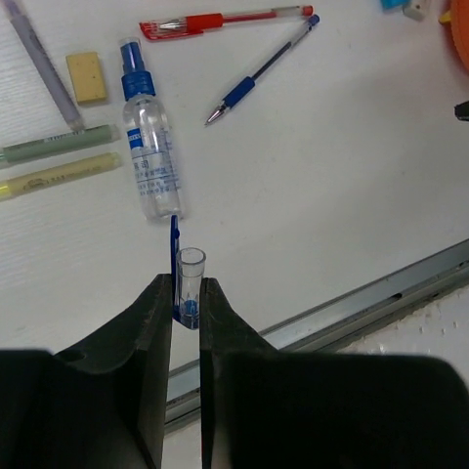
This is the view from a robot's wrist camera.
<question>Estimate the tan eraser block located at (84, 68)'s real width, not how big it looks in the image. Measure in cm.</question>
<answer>Best guess: 2.1 centimeters.</answer>
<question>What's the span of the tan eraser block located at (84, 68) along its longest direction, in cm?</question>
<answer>3.3 centimeters, roughly.</answer>
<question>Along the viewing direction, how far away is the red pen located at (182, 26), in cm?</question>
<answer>Looks like 28.9 centimeters.</answer>
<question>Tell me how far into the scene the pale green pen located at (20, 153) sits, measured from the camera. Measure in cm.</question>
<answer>I'd say 26.8 centimeters.</answer>
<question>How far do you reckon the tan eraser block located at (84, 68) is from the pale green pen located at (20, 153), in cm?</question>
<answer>I'd say 7.6 centimeters.</answer>
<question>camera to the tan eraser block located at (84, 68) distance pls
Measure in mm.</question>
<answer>Its depth is about 269 millimeters.</answer>
